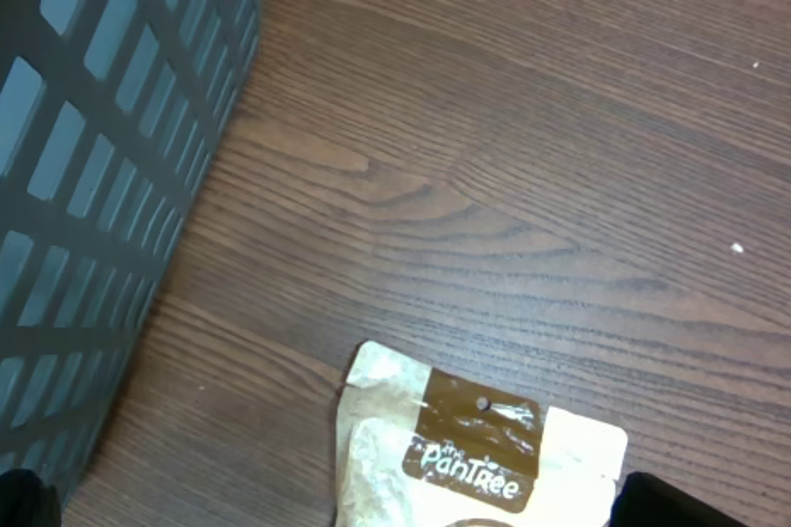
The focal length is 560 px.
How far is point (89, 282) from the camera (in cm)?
21.2
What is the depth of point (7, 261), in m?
0.153
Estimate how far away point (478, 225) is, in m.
0.328
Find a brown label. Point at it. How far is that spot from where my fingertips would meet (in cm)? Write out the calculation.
Where the fingertips would meet: pixel (310, 504), depth: about 9.5 cm
Brown label: pixel (474, 449), depth: about 30.2 cm
Forward = object depth - fingertip depth = 30.2 - 9.5 = 20.7 cm
Right of the fingertips: about 8.8 cm
Down from the fingertips: about 4.3 cm
Distance = sqrt(forward^2 + right^2 + down^2) = sqrt(20.7^2 + 8.8^2 + 4.3^2) = 22.9 cm
